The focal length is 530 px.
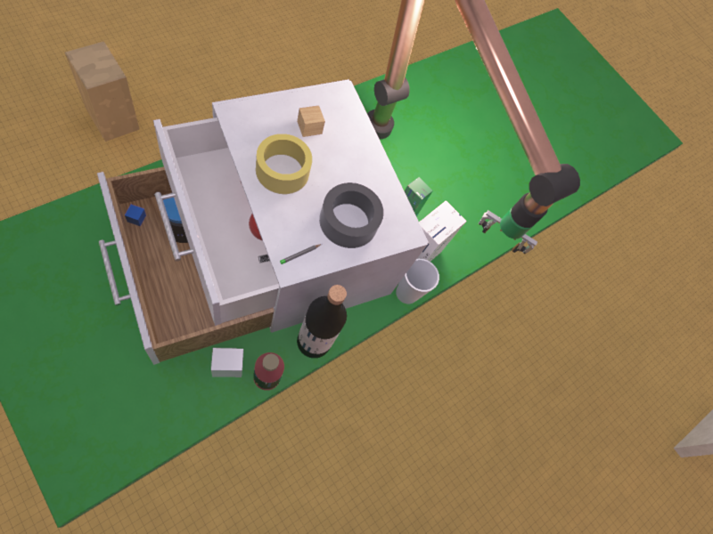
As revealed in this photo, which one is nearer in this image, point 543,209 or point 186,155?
point 543,209

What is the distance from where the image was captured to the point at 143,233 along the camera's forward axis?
3.857ft

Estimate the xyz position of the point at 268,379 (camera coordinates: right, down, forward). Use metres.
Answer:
(-0.169, 0.217, 1.018)

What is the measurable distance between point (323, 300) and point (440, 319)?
4.661 feet

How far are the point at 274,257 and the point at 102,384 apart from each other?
1.472 feet

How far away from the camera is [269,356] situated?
3.279ft

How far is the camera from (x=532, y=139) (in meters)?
0.954

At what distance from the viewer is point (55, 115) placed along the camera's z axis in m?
2.317

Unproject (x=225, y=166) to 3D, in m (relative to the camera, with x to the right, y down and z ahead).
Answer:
(-0.280, -0.215, 1.136)

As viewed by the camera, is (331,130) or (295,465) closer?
(331,130)

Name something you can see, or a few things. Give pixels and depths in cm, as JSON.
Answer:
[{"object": "block", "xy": [135, 214], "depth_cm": 115.7}, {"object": "bottle", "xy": [323, 323], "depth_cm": 96.7}, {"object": "cup", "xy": [418, 279], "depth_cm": 124.0}]

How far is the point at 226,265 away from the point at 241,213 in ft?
0.404

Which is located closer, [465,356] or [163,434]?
[163,434]

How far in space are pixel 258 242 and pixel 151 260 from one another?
26.1 cm

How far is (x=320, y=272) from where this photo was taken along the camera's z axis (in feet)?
3.086

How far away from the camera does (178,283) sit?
114.7cm

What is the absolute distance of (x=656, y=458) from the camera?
2.252m

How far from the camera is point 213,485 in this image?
186.3 centimetres
